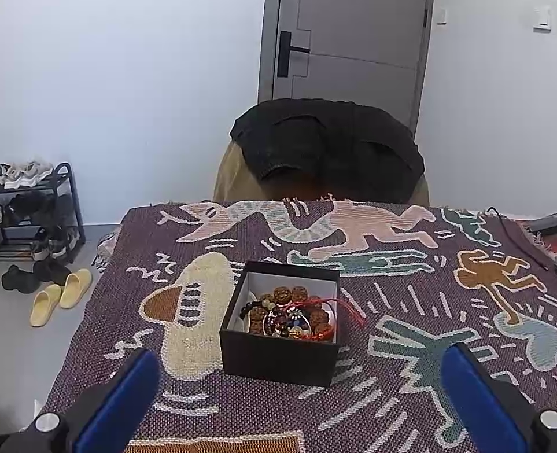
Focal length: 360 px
Which of point (489,37) and the black open box seen at (280,322) is the camera farther from?
Point (489,37).
Which has more distance from the camera: the black jacket seen at (327,150) or the patterned purple cloth seen at (358,427)?
The black jacket.
Which of these is closer to the viewer: point (25,223) or point (331,297)?
Point (331,297).
Depth reading at point (457,174)? [centimeters]
154 centimetres.
I'd like the distance from the camera to point (247,44). [centimeters]
161 centimetres.
